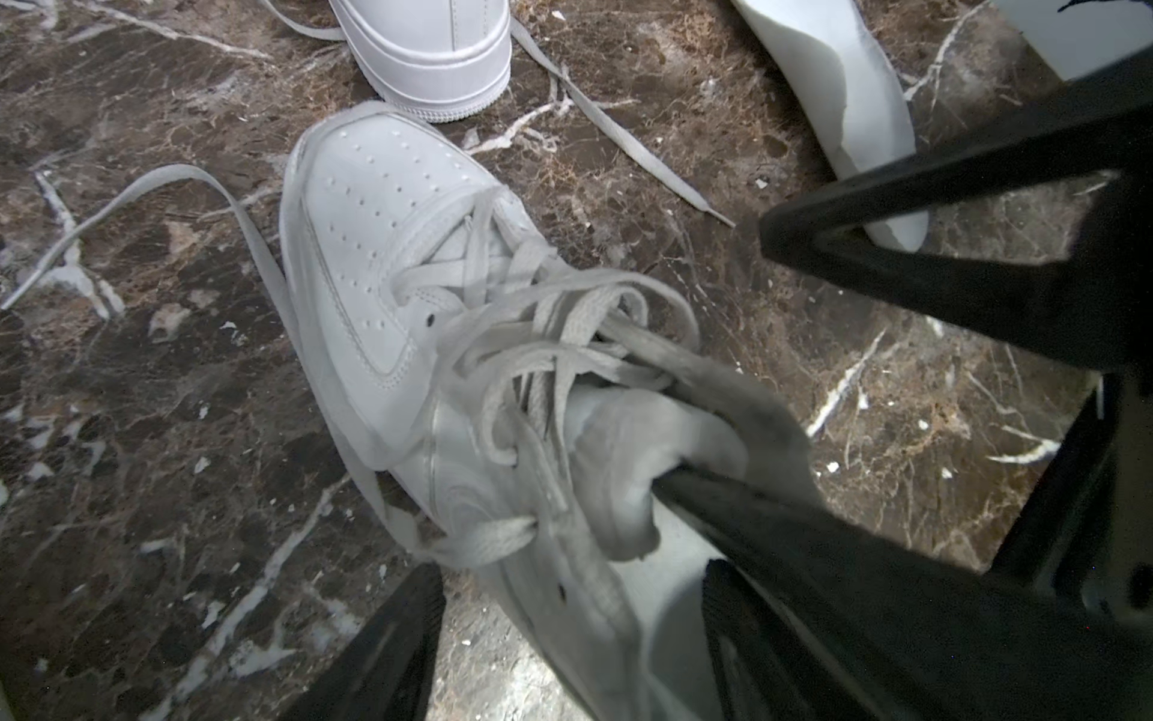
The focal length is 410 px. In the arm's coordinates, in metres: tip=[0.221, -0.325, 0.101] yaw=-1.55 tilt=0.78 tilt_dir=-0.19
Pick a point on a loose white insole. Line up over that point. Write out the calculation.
Loose white insole: pixel (842, 82)
Going straight down, the gripper lands at: (525, 533)
Offset right in the picture ≈ 0.176 m
Offset up in the picture ≈ 0.228 m
Picture right, in the arm's axes = (cos(yaw), sin(yaw)) = (cos(-1.55), sin(-1.55)) = (0.021, -1.000)
Picture up, in the arm's axes = (-sin(yaw), cos(yaw)) = (1.000, 0.021)
Move = offset right × picture right + offset up × picture up = 0.176 × (0.021, -1.000) + 0.228 × (1.000, 0.021) = (0.232, -0.171) m
Goal = tip + move = (0.221, -0.325) + (0.232, -0.171) = (0.453, -0.496) m
Distance to move = √(0.232² + (-0.171)²) = 0.288 m
Lined up before moving (within 0.02 m)? 0.288 ≥ 0.02, so no
